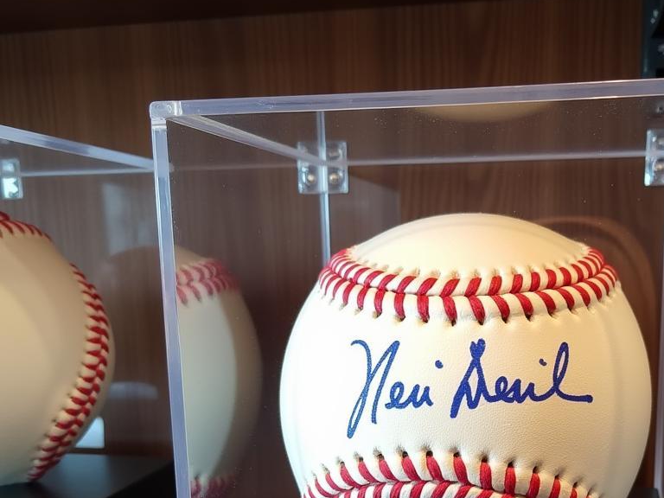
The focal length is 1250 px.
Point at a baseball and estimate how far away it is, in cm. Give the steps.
Pixel: (467, 397)
Opposite edges: (281, 416), (650, 379)
Size in pixels = √((650 - 281)² + (416 - 379)²) = 371 px
Real size ≈ 6.7 cm
Depth = focal length × real size / size in pixels = 1250 × 6.7 / 371 = 22.6 cm
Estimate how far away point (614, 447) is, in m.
0.231
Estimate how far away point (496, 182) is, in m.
0.303
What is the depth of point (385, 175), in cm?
30.9
